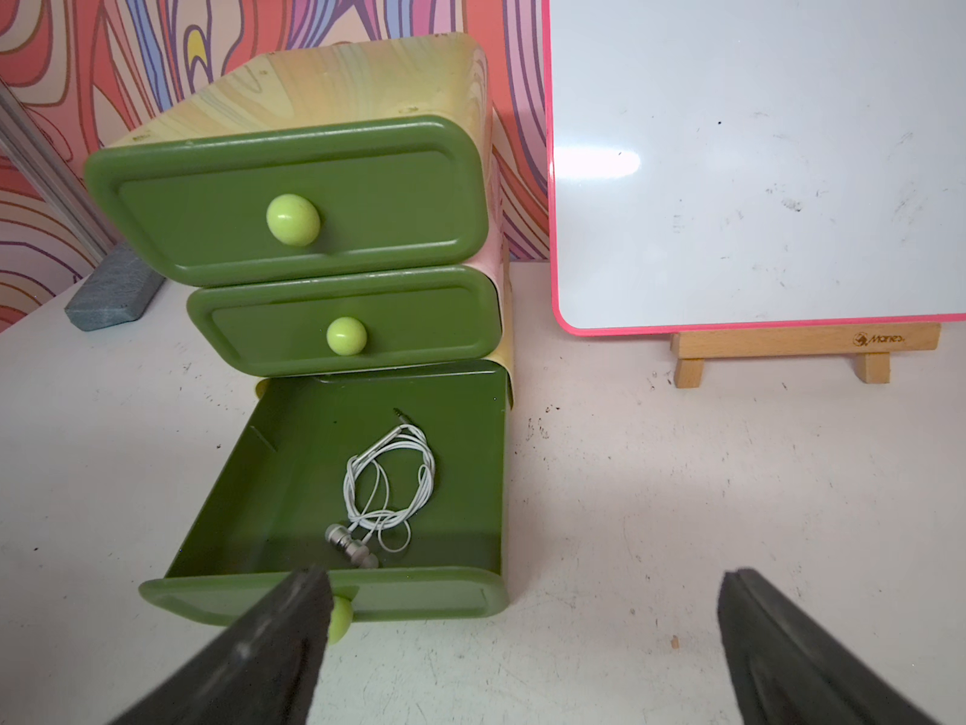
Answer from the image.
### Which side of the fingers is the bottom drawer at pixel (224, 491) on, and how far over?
0.217 metres left.

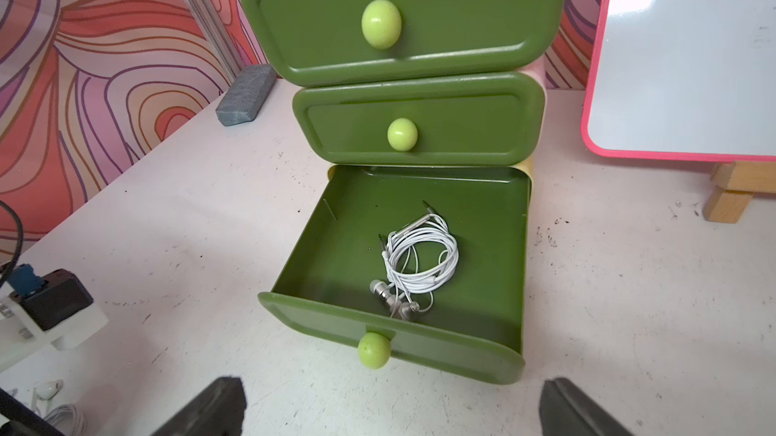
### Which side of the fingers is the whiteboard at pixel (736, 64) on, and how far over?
0.244 metres right.

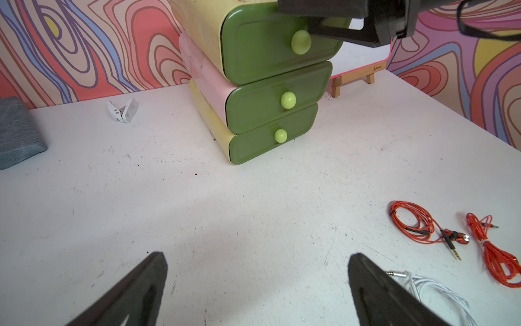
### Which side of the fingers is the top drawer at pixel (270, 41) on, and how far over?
0.011 metres right.

